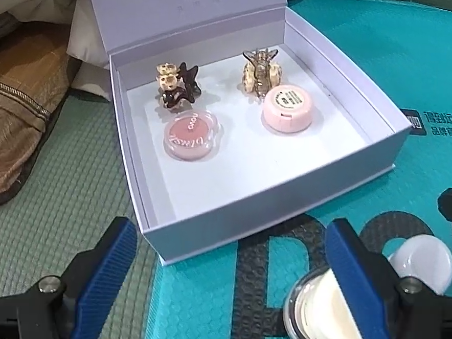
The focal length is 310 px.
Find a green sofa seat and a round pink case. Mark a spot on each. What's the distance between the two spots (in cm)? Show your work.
Green sofa seat: at (2, 232), depth ~ 24.5 cm
Round pink case: at (287, 109), depth ~ 28.7 cm
Gap in the image plane ~ 31.0 cm
Depth gap = 28.7 - 24.5 = 4.2 cm
Total distance = sqrt(gap in the image plane**2 + depth gap**2) = sqrt(31.0**2 + 4.2**2) = 31.3 cm
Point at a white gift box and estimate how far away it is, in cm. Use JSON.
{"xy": [348, 94], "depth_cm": 29.6}
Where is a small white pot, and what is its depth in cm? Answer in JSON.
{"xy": [428, 260], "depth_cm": 14.6}
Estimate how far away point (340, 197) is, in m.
0.254
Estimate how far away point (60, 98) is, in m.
0.345
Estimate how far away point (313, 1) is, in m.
0.479
